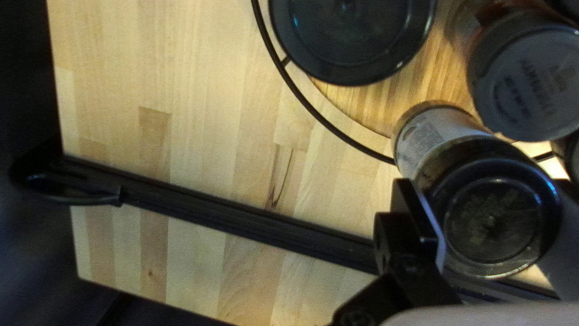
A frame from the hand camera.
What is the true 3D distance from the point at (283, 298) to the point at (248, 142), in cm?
16.7
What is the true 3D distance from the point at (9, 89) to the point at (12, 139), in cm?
5.8
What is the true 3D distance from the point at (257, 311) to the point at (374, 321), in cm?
36.6
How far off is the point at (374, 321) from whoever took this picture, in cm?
10.1
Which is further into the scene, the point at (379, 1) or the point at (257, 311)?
point at (257, 311)
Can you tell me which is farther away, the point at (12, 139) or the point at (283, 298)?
point at (12, 139)
